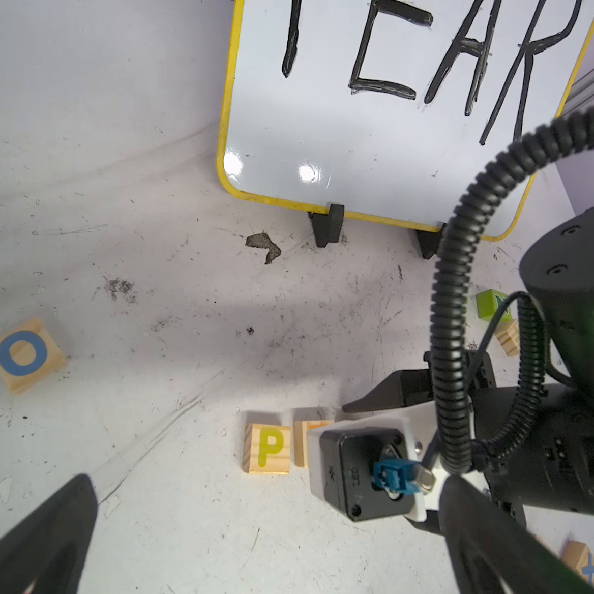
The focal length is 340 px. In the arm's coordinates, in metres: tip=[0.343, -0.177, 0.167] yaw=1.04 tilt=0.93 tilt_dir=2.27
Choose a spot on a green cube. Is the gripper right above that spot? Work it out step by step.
Green cube: at (485, 303)
Spot straight below the gripper: (179, 471)
Offset right in the image ≈ 0.324 m
Offset up in the image ≈ 0.154 m
Image right, in the arm's axes = (cos(yaw), sin(yaw)) = (cos(1.04), sin(1.04)) = (0.506, 0.862)
Image up, in the arm's axes = (-sin(yaw), cos(yaw)) = (-0.862, 0.506)
Move = offset right * image right + offset up * image up = 0.324 * (0.506, 0.862) + 0.154 * (-0.862, 0.506) = (0.031, 0.357) m
Goal = tip + move = (0.343, -0.177) + (0.031, 0.357) = (0.374, 0.180) m
Distance to move = sqrt(0.031^2 + 0.357^2) = 0.358 m
Lined up (within 0.02 m)? 0.358 >= 0.02, so no
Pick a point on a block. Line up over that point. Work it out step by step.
Block: at (24, 354)
Spot straight below the gripper: (179, 471)
Offset right in the image ≈ -0.095 m
Offset up in the image ≈ 0.059 m
Image right, in the arm's axes = (cos(yaw), sin(yaw)) = (cos(1.04), sin(1.04)) = (0.506, 0.862)
Image up, in the arm's axes = (-sin(yaw), cos(yaw)) = (-0.862, 0.506)
Move = offset right * image right + offset up * image up = -0.095 * (0.506, 0.862) + 0.059 * (-0.862, 0.506) = (-0.099, -0.052) m
Goal = tip + move = (0.343, -0.177) + (-0.099, -0.052) = (0.244, -0.229) m
Distance to move = sqrt((-0.099)^2 + (-0.052)^2) = 0.112 m
Already lined up (within 0.02 m)? 0.112 >= 0.02, so no
